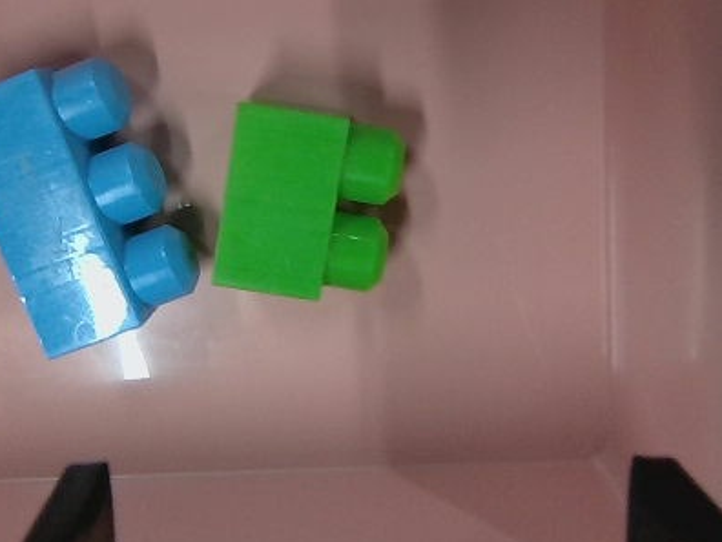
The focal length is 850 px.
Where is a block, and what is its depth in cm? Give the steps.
Position in the image: (57, 199)
Edge pixels: (21, 73), (132, 327)
Size in the image = √((132 − 21)² + (327 − 73)²) = 277 px
True size ≈ 9.6 cm
Depth = focal length × true size / size in the image = 850 × 9.6 / 277 = 29.5 cm
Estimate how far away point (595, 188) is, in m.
0.316
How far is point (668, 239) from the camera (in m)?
0.264
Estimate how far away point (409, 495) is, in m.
0.317
